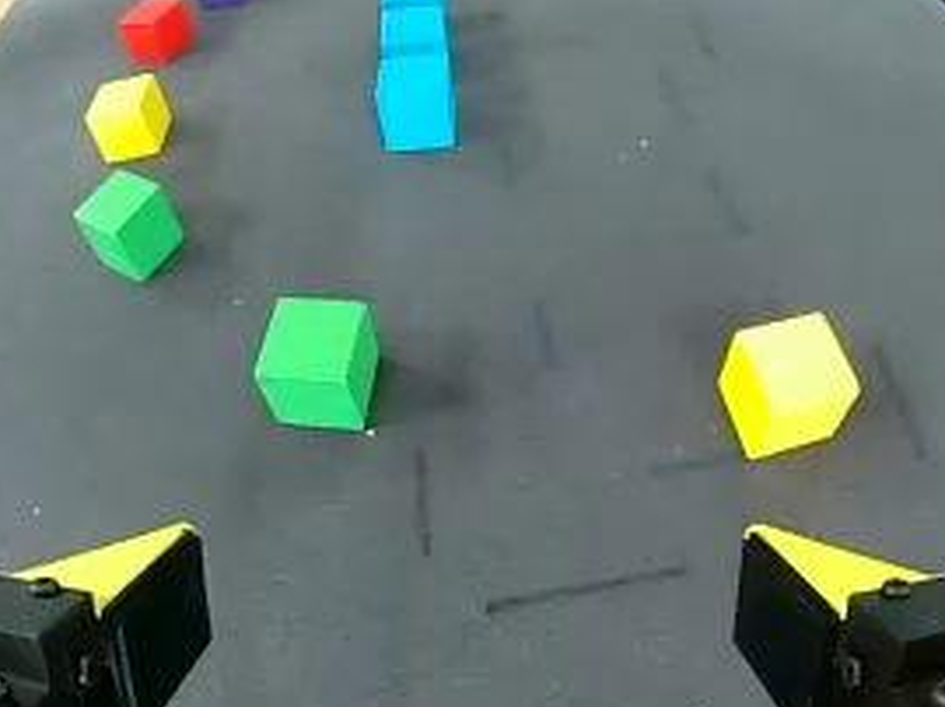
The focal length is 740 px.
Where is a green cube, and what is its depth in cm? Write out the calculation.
Position in the image: (320, 358)
Endpoints: (318, 299), (318, 428)
Apparent span = 428 − 299 = 129 px
Real span ≈ 4.1 cm
Depth = focal length × real span / apparent span = 740 × 4.1 / 129 = 23.5 cm
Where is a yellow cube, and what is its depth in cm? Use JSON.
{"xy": [789, 383], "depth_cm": 19.9}
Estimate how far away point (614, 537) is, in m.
0.204
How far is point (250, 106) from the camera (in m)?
0.352
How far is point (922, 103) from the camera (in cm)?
32.5
